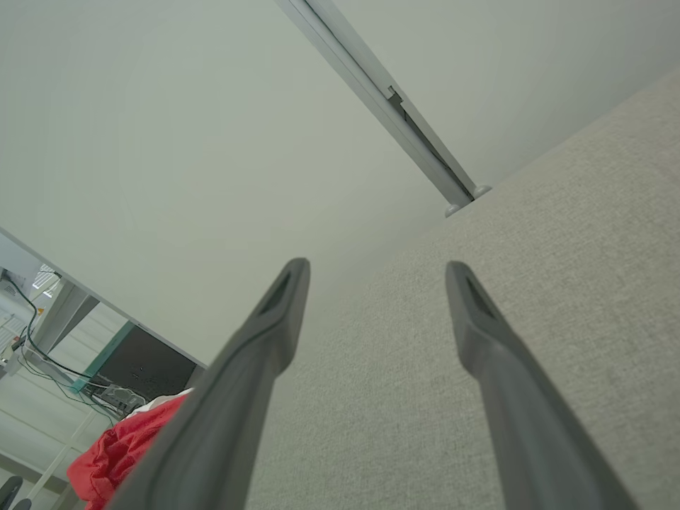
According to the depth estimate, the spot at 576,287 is 19.7cm from the camera.
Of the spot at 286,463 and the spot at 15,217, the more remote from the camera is the spot at 15,217.
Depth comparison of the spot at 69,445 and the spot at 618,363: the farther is the spot at 69,445.
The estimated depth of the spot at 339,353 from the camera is 35.6cm.
